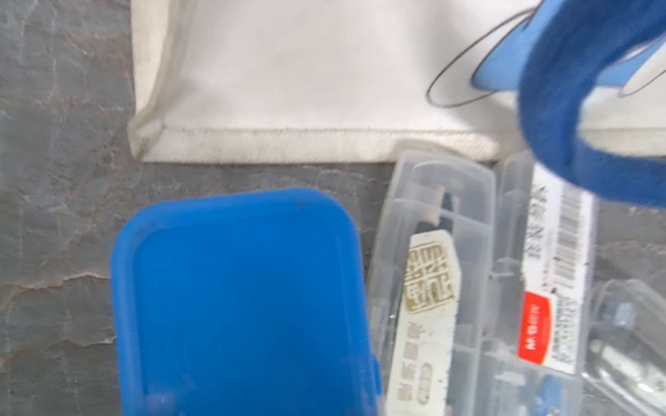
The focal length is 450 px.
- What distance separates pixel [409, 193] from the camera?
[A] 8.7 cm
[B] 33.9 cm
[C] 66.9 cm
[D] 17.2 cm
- [D]
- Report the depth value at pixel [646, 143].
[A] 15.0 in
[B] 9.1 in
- [B]
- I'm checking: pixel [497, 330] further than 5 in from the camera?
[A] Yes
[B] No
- [A]
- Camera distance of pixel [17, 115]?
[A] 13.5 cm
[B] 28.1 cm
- [A]
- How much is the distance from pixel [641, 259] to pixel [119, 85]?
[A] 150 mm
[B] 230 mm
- [B]
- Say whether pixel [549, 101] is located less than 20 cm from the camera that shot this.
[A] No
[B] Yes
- [B]
